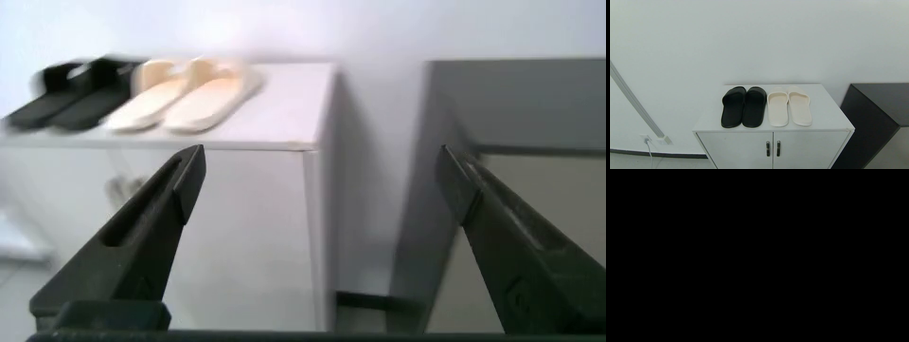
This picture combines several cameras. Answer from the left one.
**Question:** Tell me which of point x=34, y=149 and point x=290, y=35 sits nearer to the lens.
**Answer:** Point x=34, y=149.

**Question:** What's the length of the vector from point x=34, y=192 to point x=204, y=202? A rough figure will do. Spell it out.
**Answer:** Twenty-seven centimetres.

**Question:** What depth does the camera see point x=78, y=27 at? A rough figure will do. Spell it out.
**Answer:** Fifty-eight centimetres.

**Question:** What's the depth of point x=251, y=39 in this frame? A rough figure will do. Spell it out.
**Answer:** Fifty-six centimetres.

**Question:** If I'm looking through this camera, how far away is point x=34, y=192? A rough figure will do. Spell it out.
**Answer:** Forty-six centimetres.

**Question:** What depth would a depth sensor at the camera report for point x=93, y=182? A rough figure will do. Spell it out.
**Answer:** Forty-four centimetres.

